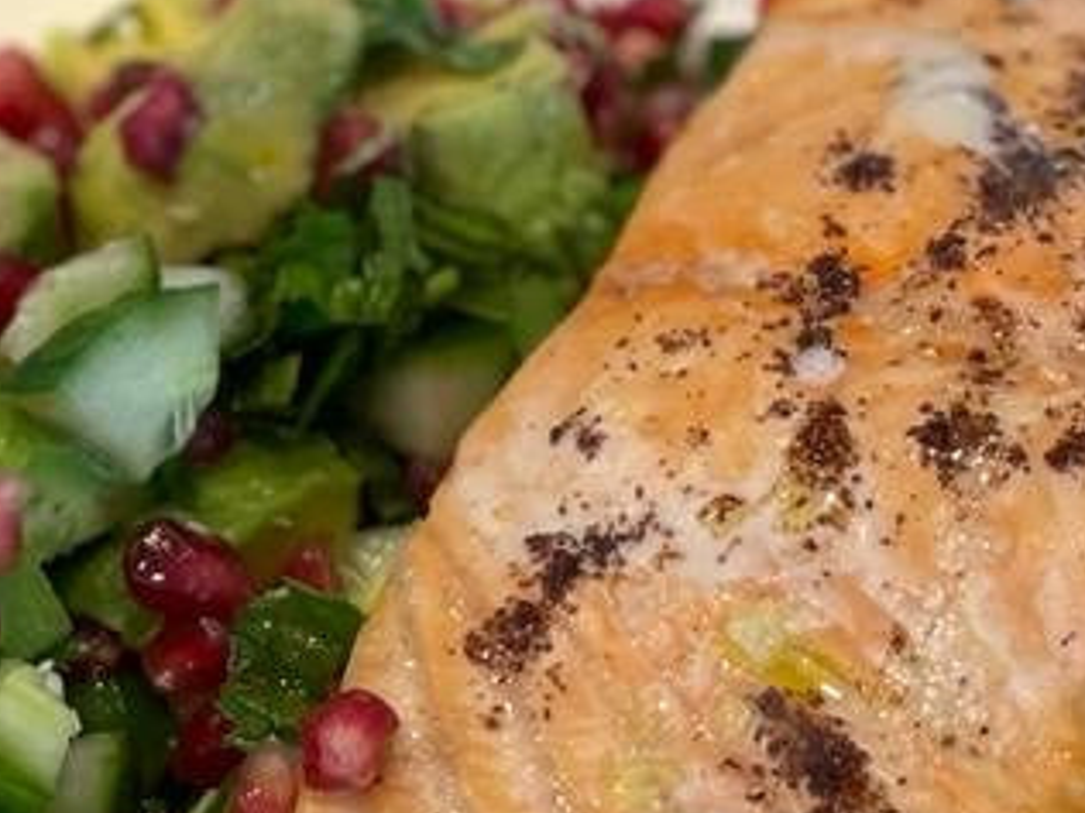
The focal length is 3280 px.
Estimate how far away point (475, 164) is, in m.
0.28
